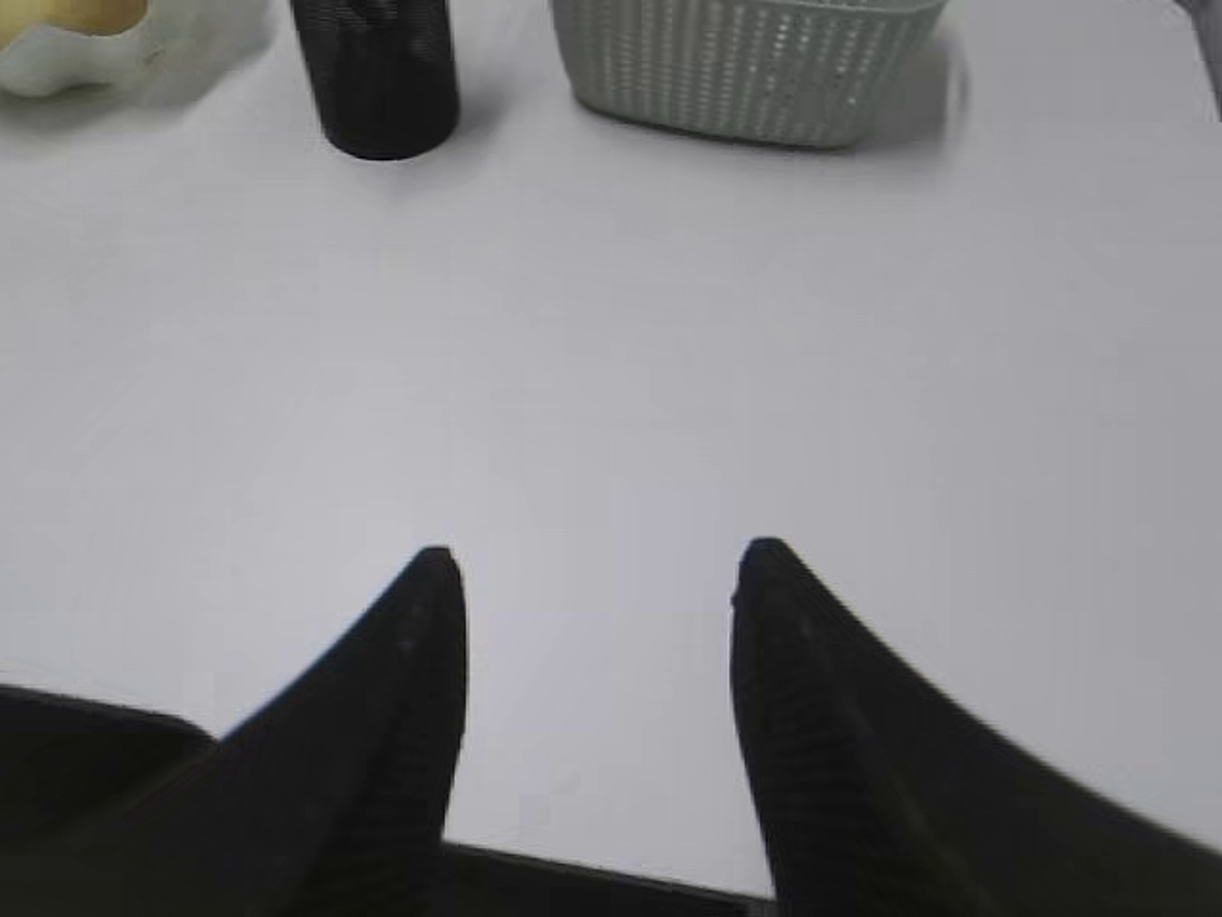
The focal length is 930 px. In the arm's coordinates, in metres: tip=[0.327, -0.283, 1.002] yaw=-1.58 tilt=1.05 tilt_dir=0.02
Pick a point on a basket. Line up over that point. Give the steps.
Basket: pixel (745, 67)
Where the gripper would land: (626, 905)
Offset right in the image ≈ 0.068 m
Offset up in the image ≈ 0.355 m
Image right, in the arm's axes = (cos(yaw), sin(yaw)) = (cos(-1.58), sin(-1.58)) = (-0.009, -1.000)
Image up, in the arm's axes = (-sin(yaw), cos(yaw)) = (1.000, -0.009)
Move = offset right * image right + offset up * image up = 0.068 * (-0.009, -1.000) + 0.355 * (1.000, -0.009) = (0.354, -0.071) m
Goal = tip + move = (0.327, -0.283) + (0.354, -0.071) = (0.681, -0.354) m
Length of the move = sqrt(0.354^2 + (-0.071)^2) = 0.361 m
Already lined up (within 0.02 m)? 0.361 >= 0.02, so no
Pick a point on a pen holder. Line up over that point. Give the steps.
Pen holder: pixel (375, 75)
Where the gripper would land: (626, 905)
Offset right in the image ≈ -0.111 m
Offset up in the image ≈ 0.353 m
Image right, in the arm's axes = (cos(yaw), sin(yaw)) = (cos(-1.58), sin(-1.58)) = (-0.009, -1.000)
Image up, in the arm's axes = (-sin(yaw), cos(yaw)) = (1.000, -0.009)
Move = offset right * image right + offset up * image up = -0.111 * (-0.009, -1.000) + 0.353 * (1.000, -0.009) = (0.354, 0.108) m
Goal = tip + move = (0.327, -0.283) + (0.354, 0.108) = (0.681, -0.175) m
Length of the move = sqrt(0.354^2 + 0.108^2) = 0.370 m
Already lined up (within 0.02 m)? 0.370 >= 0.02, so no
